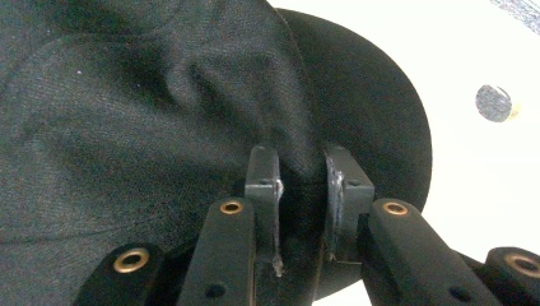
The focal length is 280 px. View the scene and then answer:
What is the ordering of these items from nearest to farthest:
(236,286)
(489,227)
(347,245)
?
(236,286), (347,245), (489,227)

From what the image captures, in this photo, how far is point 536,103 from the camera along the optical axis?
0.310 meters

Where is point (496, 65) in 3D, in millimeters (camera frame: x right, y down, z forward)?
(262, -101, 318)

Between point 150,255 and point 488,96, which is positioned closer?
point 150,255

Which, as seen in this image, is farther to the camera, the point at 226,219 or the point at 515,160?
the point at 515,160

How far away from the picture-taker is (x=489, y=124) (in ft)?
1.028

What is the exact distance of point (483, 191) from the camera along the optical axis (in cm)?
30.9

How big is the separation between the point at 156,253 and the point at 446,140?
0.346 m

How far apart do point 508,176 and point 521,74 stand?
0.118 metres

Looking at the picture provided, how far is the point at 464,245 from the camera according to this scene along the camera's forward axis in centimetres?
30.7

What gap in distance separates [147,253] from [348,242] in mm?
54

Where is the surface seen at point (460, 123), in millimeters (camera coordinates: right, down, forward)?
(220, -34, 317)

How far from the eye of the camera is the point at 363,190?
0.251ft

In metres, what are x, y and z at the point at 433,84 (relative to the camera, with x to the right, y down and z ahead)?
(0.193, -0.080, 0.323)

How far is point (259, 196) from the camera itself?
7.9 cm

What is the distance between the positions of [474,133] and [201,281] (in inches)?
14.33

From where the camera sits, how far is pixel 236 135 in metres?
0.126

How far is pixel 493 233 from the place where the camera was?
0.305 meters

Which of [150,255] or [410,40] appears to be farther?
[410,40]

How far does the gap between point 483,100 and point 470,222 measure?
5.54 inches

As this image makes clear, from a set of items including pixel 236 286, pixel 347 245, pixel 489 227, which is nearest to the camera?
pixel 236 286

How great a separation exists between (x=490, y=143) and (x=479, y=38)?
0.124 meters

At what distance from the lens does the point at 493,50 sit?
320mm
